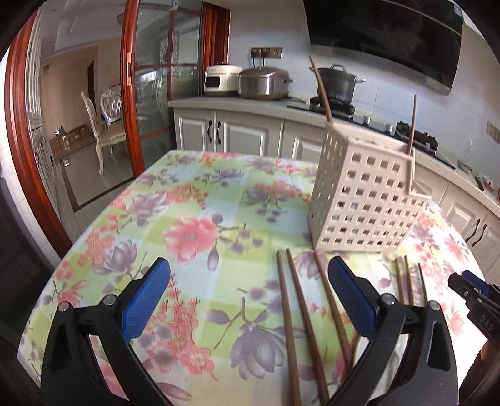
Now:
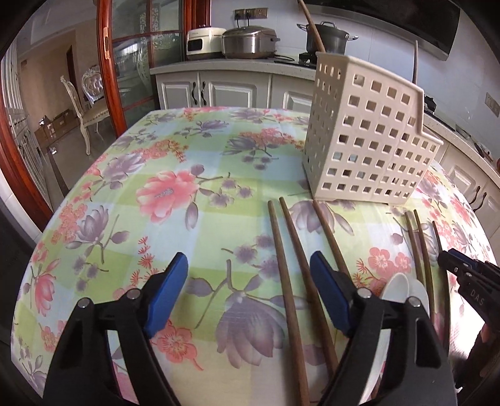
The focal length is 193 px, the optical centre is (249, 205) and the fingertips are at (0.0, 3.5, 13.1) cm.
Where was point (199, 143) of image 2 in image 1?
[218, 192]
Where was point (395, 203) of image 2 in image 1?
[386, 251]
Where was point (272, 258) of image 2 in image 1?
[278, 298]
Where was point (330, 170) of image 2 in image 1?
[329, 229]
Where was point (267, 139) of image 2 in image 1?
[278, 191]
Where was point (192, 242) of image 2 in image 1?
[213, 282]
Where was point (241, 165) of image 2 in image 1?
[255, 217]
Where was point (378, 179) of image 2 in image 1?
[370, 233]
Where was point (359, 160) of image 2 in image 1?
[353, 219]
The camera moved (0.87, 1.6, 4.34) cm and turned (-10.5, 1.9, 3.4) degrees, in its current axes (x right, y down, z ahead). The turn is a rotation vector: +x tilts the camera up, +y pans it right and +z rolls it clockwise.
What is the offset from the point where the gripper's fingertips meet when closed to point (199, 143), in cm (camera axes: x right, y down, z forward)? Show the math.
In image 1: (218, 192)
Lens distortion: too large to triangulate
Depth by eye: about 28.5 cm
Right of the camera: about -7.8 cm
Down from the camera: about -9.7 cm
From the fingertips = (right, down, depth) - fingertips = (-7.8, -9.7, 28.5) - (0.0, 3.5, 13.1) = (-7.8, -13.2, 15.4) cm
Between the fingers? no
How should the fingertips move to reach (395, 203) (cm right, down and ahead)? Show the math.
In image 1: (386, 251)
Lens distortion: significant, but it mostly cancels in the depth
With the camera's turn undone = (386, 251) rotated by (10.5, -1.9, -3.4) degrees = (375, 207)
Disparity in x = 375 - 395 = -20 px
Pixels from centre = 375 - 249 = 126 px
Depth = (focal length * move right - pixels from centre * move ahead) / disparity = (193 * 0.87 - 126 * 4.34) / (-20) = (167.91 - 546.84) / (-20) = -378.93 / (-20) = 18.9 cm
Right of the camera: about 18.1 cm
Down from the camera: about -0.3 cm
From the fingertips = (right, down, depth) - fingertips = (18.1, -0.3, 18.9) - (0.0, 3.5, 13.1) = (18.1, -3.8, 5.8) cm
Between the fingers? no
